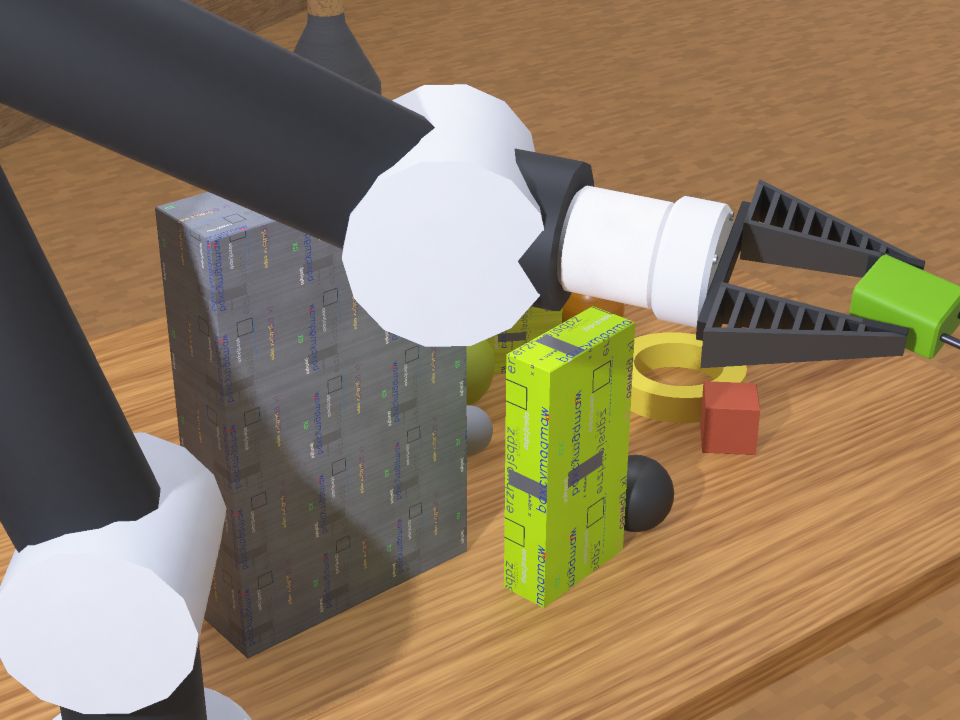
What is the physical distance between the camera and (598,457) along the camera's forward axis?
3.537 feet

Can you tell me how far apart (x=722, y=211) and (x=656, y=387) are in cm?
52.8

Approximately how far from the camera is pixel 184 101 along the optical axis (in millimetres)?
733

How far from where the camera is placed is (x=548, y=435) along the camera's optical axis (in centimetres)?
102.0

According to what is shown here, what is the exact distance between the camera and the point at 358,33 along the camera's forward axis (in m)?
4.879

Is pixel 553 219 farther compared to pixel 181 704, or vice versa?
pixel 181 704

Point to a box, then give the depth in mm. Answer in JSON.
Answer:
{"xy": [305, 423], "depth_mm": 995}

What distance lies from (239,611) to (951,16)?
4526mm

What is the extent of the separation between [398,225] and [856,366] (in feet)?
2.333

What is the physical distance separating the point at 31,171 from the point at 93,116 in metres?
3.317

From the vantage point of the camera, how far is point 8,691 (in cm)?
101.3

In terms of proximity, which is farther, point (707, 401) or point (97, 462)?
point (707, 401)

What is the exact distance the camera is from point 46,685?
2.674 ft

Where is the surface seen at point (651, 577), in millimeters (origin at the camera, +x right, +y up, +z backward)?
(122, -154, -1120)

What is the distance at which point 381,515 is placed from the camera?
107.2 cm

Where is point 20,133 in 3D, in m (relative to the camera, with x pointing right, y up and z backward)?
(-1.185, 0.584, -4.074)

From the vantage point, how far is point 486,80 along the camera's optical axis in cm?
449.4

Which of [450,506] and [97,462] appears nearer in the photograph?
[97,462]
